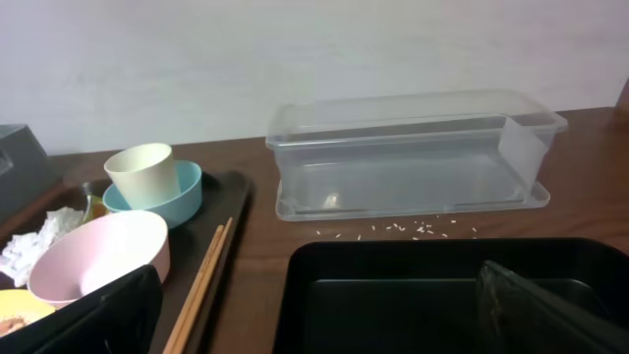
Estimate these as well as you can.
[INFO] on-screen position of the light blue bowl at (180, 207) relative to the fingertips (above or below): Above.
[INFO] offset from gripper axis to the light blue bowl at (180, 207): Left 160mm, down 123mm.
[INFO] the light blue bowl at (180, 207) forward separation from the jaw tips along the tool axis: 259mm.
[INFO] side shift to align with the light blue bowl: Left 160mm.
